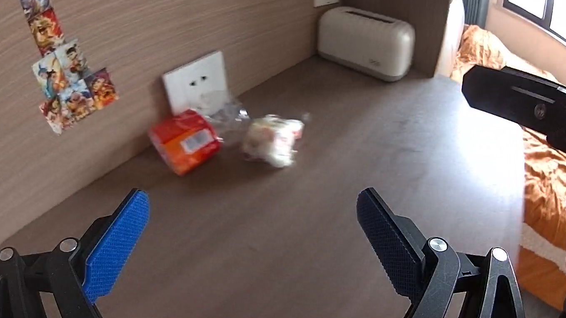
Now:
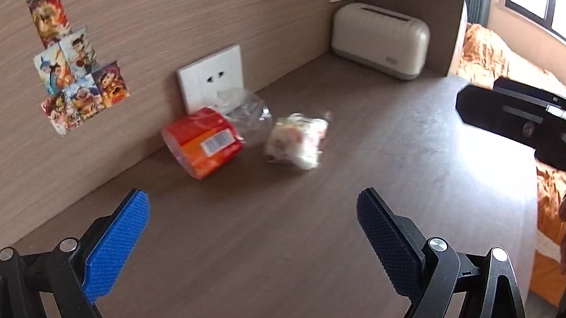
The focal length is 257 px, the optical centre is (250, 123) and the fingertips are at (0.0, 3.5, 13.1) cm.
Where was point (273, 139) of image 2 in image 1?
[248, 139]
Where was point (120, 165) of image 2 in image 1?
[110, 163]
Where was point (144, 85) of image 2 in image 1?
[132, 89]
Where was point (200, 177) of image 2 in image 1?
[181, 173]
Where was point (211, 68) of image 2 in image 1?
[194, 73]
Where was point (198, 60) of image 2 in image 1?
[181, 66]
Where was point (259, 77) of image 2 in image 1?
[241, 80]
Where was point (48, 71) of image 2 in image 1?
[45, 76]
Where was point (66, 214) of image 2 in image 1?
[61, 208]
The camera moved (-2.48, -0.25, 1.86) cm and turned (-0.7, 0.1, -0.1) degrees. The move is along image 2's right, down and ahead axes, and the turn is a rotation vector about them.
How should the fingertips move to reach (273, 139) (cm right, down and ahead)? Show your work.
Same point in image 1: (248, 139)
Lens distortion: small
Corrected for the turn = (248, 139) rotated by (0.7, -0.1, 0.1) degrees = (248, 136)
Parallax in x = 248 - 273 = -25 px
Pixels from centre = 248 - 250 = -2 px
Depth = (focal length * move right - pixels from centre * move ahead) / parallax = (257 * (-2.48) - (-2) * 1.86) / (-25) = (-637.36 - (-3.72)) / (-25) = -633.64 / (-25) = 25.3 cm
Right of the camera = (x - centre x) * depth / focal length = (273 - 250) * 25.3 / 257 = 2.3 cm
Down from the camera = (y - centre y) * depth / focal length = (139 - 123) * 25.3 / 257 = 1.6 cm
From the fingertips = (right, down, depth) - fingertips = (2.3, 1.6, 25.3) - (0.0, 3.5, 13.1) = (2.3, -1.9, 12.2) cm
Between the fingers? no
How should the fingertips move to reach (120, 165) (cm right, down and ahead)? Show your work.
Same point in image 1: (110, 163)
Lens distortion: too large to triangulate
Estimated depth ~ 26.0 cm
Right of the camera ~ -14.7 cm
Down from the camera ~ 4.8 cm
From the fingertips = (right, down, depth) - fingertips = (-14.7, 4.8, 26.0) - (0.0, 3.5, 13.1) = (-14.7, 1.3, 12.9) cm
Between the fingers? no
